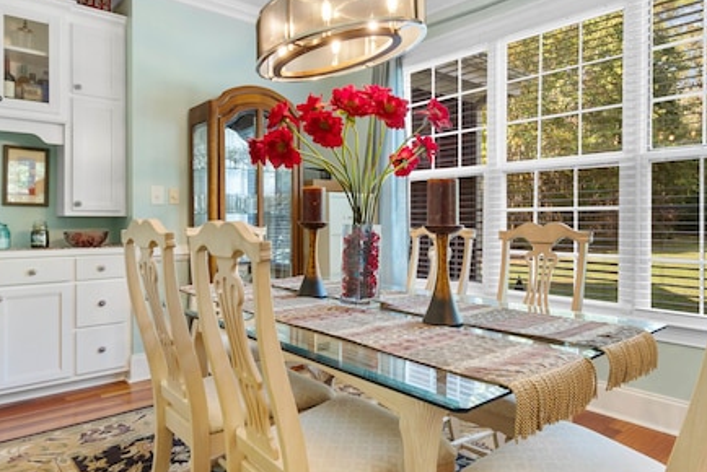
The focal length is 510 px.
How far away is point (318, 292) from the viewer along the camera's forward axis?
2.17 meters

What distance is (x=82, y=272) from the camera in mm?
3328

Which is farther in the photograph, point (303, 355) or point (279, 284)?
point (279, 284)

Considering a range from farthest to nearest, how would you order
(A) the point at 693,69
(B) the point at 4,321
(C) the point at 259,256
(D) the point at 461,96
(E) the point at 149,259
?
(D) the point at 461,96
(B) the point at 4,321
(A) the point at 693,69
(E) the point at 149,259
(C) the point at 259,256

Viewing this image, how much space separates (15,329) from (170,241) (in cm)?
217

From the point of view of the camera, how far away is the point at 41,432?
2769 mm

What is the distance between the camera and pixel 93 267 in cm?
337

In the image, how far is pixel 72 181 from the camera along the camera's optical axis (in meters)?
3.51

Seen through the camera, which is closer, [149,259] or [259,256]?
[259,256]

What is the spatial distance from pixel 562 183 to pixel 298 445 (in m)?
2.46

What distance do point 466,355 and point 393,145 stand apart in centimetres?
274

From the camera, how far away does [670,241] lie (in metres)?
2.55

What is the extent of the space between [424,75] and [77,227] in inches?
108

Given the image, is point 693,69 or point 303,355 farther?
point 693,69

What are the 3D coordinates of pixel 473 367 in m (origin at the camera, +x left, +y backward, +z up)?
(-0.29, -1.20, -0.31)

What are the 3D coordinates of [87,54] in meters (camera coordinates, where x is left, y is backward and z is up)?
(1.73, -3.52, 1.20)

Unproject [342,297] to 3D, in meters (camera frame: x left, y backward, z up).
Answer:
(0.03, -2.09, -0.25)

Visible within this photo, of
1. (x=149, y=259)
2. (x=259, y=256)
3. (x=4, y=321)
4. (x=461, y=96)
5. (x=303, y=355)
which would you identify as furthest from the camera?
(x=461, y=96)

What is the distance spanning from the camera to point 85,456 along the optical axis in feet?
8.09

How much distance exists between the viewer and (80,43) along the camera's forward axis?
3492 millimetres

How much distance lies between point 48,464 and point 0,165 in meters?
2.05

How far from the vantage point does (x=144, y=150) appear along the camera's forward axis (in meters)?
3.66

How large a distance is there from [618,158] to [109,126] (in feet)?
10.7
